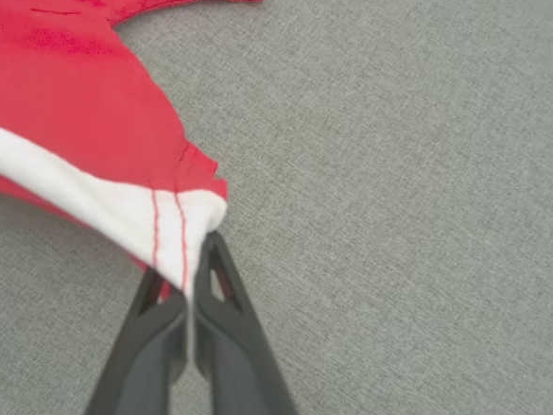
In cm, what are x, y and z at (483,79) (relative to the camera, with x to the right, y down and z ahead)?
(12.4, -7.8, 31.6)

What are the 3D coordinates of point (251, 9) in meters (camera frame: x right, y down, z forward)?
(-0.015, -0.118, 0.281)

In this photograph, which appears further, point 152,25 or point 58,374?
point 152,25

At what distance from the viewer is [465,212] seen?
28.6 cm

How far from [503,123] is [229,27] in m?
0.173

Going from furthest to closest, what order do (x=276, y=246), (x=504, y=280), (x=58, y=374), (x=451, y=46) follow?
(x=451, y=46) > (x=504, y=280) > (x=276, y=246) > (x=58, y=374)

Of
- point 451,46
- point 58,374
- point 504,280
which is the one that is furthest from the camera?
point 451,46

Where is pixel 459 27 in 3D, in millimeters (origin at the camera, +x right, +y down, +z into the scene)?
(114, -115, 325)

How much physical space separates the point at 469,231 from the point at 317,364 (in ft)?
0.375

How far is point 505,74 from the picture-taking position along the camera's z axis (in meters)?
0.323

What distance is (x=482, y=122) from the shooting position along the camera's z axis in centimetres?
30.7

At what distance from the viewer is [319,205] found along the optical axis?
0.855 ft

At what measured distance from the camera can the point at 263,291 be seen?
0.796 ft

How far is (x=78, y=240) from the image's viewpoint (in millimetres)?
221

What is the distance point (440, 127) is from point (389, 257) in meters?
0.087

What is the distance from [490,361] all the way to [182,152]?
0.630 feet

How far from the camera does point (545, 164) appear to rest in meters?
0.312

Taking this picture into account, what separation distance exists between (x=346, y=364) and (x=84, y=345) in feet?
0.430

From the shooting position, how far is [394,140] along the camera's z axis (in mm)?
284

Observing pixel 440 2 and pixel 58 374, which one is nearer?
pixel 58 374

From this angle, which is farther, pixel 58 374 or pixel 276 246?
pixel 276 246

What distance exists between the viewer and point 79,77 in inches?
8.60

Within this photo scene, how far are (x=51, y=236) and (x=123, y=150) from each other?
6.1 cm
